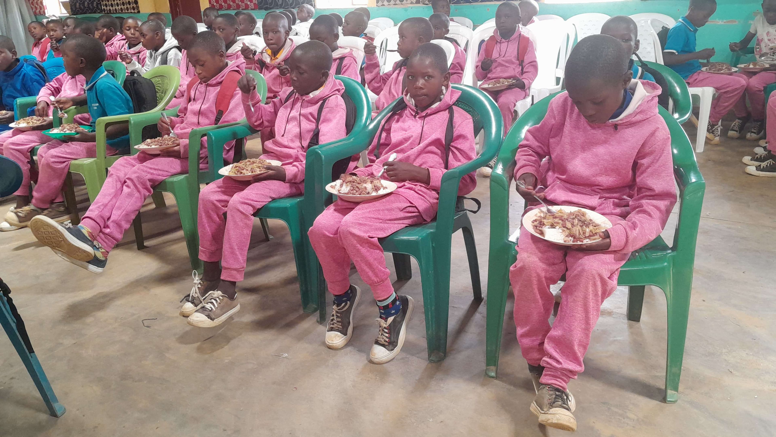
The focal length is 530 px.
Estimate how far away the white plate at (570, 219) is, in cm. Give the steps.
Opposite edges: (522, 217), (611, 227)
Actual size ≈ 27.5 cm
Size in pixels = sqrt((611 - 522)^2 + (227 - 217)^2) = 90 px
Distance = focal length * actual size / size in pixels = 530 * 27.5 / 90 = 161.9 cm
